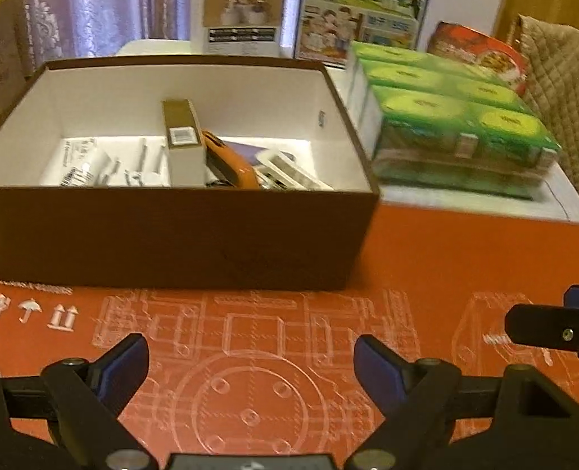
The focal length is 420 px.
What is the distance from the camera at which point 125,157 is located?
1.579 feet

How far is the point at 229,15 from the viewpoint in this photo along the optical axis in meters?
0.583

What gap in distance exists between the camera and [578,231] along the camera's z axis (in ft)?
1.677

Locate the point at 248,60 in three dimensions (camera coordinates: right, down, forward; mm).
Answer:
(-46, -205, 460)

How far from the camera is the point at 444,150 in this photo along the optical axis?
473 millimetres

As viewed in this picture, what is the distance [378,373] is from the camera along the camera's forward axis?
0.118m

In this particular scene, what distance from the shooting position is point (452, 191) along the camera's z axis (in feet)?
1.702

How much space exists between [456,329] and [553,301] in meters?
0.152

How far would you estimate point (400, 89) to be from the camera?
0.498 meters

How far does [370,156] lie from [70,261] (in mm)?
349

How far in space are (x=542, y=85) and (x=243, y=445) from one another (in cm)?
91.7

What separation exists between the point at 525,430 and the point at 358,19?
0.741 metres

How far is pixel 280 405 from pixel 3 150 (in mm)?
349

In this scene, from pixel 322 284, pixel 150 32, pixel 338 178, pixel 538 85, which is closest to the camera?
pixel 322 284

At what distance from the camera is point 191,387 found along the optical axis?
0.988 feet

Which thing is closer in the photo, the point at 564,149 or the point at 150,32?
the point at 564,149

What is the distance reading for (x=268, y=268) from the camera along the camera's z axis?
0.354 m

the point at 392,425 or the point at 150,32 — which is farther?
the point at 150,32

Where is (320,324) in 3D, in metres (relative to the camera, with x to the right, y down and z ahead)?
(0.027, 0.077, 0.359)

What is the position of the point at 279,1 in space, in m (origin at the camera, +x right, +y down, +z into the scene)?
(-0.009, -0.368, 0.589)

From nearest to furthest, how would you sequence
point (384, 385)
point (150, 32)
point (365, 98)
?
point (384, 385) < point (365, 98) < point (150, 32)

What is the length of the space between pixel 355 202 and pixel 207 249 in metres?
0.121
